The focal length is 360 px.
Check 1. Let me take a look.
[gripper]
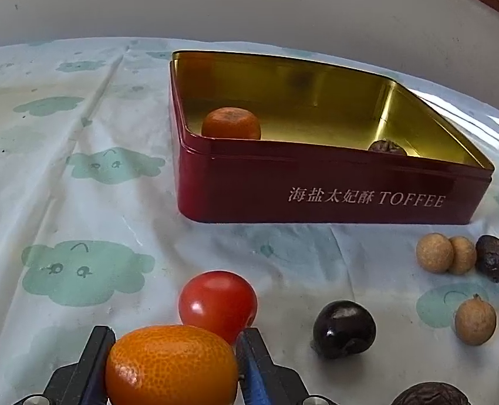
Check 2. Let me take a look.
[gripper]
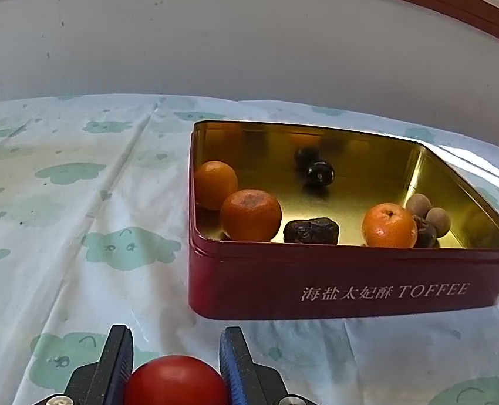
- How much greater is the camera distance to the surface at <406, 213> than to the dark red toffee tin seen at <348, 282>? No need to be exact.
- 0.06 metres farther.
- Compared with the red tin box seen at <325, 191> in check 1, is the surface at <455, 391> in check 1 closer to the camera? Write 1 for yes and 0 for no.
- 1
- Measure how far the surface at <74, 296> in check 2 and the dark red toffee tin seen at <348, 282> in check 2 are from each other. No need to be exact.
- About 0.16 metres, straight-line.
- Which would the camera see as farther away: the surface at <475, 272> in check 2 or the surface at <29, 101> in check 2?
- That's the surface at <29, 101> in check 2.
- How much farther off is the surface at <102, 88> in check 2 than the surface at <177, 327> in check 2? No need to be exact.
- My estimate is 0.48 metres.
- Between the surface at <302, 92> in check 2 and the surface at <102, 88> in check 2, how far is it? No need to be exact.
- My estimate is 0.39 metres.
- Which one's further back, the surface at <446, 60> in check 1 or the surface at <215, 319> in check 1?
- I'd go with the surface at <446, 60> in check 1.
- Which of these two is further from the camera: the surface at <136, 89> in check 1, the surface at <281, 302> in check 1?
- I think the surface at <136, 89> in check 1.
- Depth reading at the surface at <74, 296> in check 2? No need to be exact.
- Estimated at 0.19 metres.
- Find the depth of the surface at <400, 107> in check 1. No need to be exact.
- Roughly 0.35 metres from the viewpoint.
